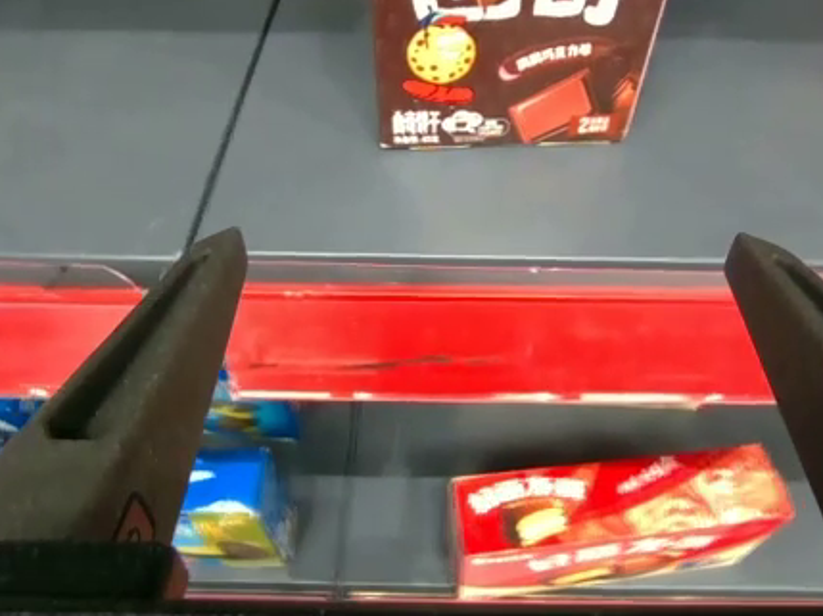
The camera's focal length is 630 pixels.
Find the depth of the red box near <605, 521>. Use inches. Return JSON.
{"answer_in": 17.9}

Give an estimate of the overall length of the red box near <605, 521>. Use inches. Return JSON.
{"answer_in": 9.8}

